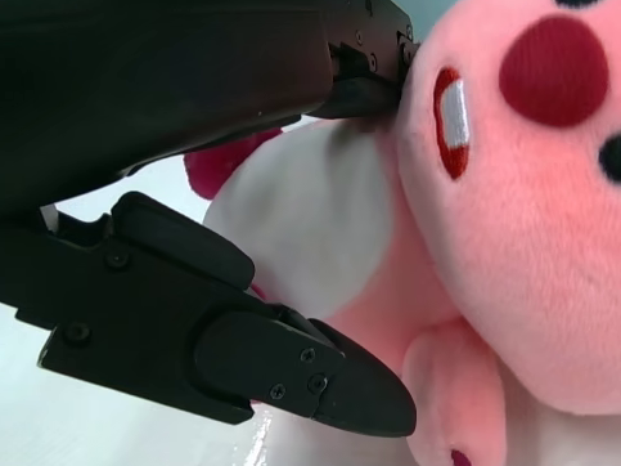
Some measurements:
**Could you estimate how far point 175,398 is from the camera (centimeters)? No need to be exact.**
9 cm

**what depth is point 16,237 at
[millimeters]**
79 mm

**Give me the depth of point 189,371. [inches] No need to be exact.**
4 in

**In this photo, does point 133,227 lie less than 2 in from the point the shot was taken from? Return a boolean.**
False

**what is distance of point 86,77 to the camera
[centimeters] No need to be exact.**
6 cm

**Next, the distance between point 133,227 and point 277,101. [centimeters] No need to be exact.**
3 cm

